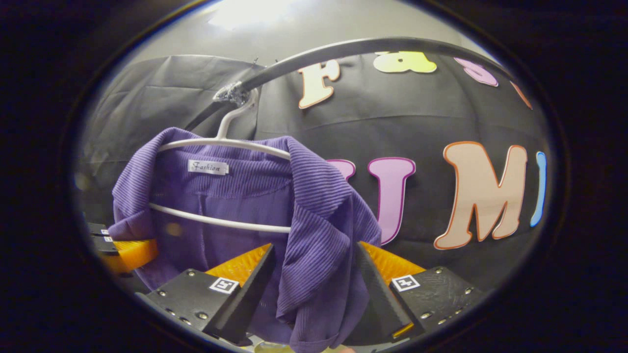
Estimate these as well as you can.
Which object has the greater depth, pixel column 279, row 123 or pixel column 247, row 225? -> That's pixel column 279, row 123.
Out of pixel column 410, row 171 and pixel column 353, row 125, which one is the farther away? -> Pixel column 353, row 125, I'd say.
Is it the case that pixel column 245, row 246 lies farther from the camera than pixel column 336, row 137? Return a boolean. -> False
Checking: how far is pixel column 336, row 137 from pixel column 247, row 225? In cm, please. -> I'd say 44.4 cm.
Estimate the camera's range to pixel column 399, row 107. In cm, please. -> 37.1 cm.
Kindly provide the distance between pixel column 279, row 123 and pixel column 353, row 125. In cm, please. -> That's roughly 33.9 cm.
